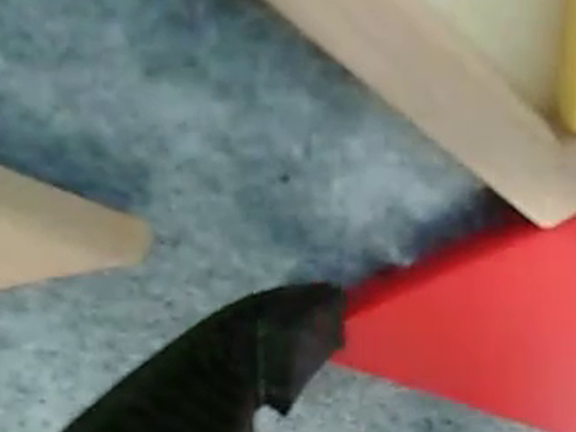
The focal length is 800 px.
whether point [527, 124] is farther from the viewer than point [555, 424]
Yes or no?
no

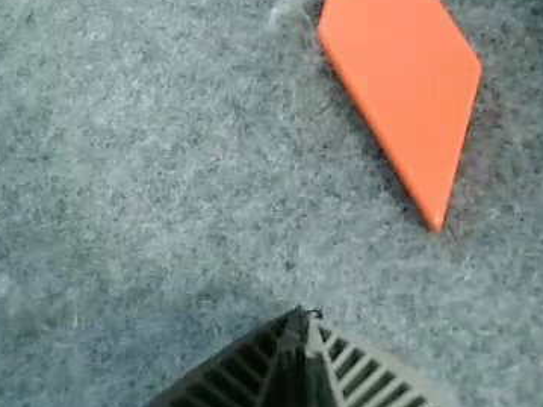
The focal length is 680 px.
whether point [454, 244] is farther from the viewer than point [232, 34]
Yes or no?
no

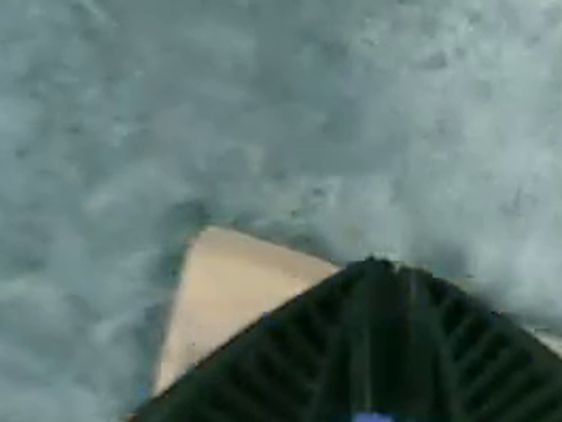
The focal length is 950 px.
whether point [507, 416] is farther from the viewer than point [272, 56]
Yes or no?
no

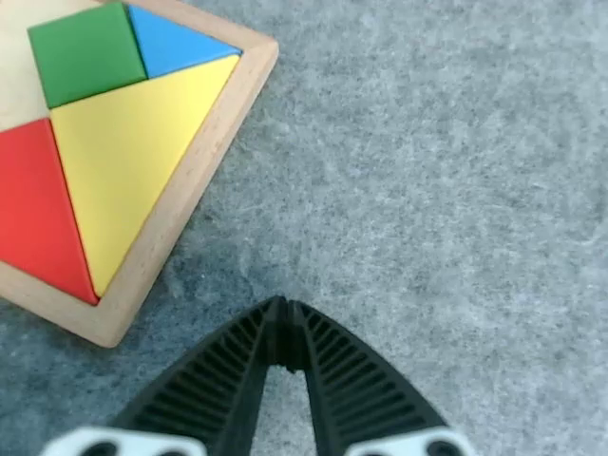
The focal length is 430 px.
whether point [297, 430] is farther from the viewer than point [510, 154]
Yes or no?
no

